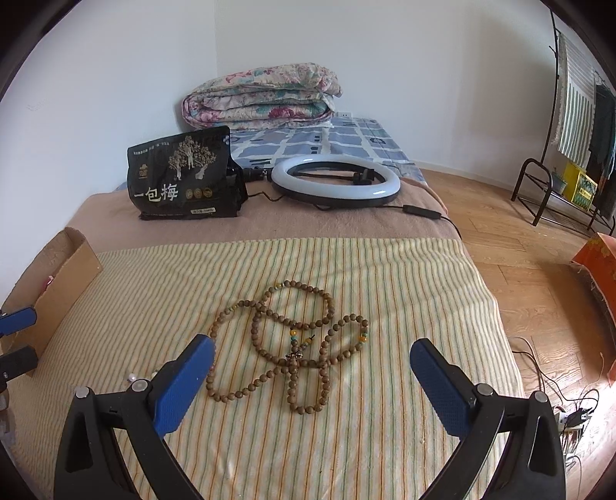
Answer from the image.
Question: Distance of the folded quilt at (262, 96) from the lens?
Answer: 0.832m.

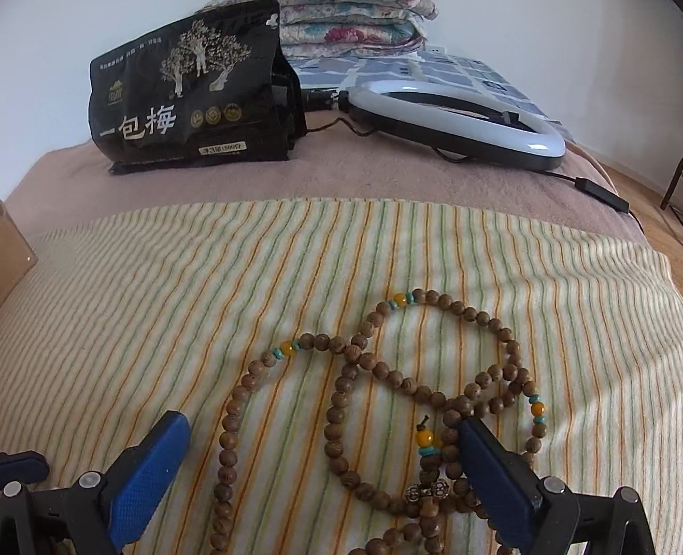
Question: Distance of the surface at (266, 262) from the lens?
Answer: 0.166m.

